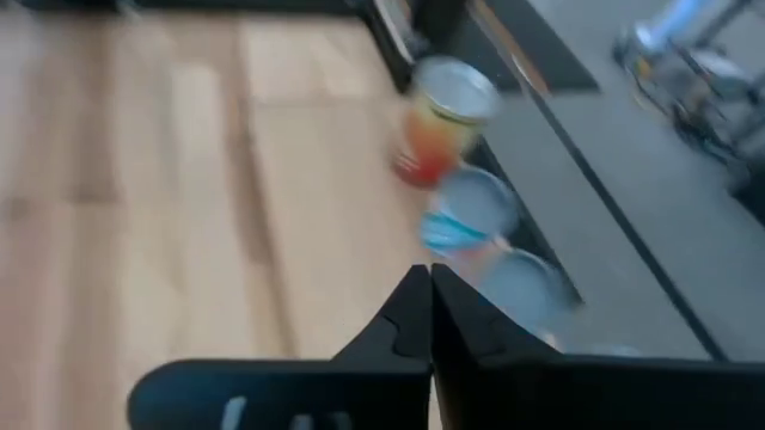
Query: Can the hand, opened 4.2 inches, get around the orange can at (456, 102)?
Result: Yes
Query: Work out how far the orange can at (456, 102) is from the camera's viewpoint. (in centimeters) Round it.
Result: ~32 centimeters
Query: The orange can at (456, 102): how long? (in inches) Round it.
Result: ~4 inches
